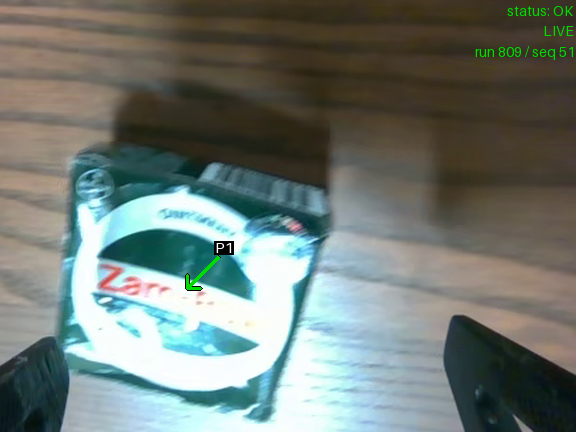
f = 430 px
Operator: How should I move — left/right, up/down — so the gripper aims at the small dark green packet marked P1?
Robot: left by 12 mm, then up by 17 mm
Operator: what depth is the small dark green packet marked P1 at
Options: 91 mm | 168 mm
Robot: 91 mm
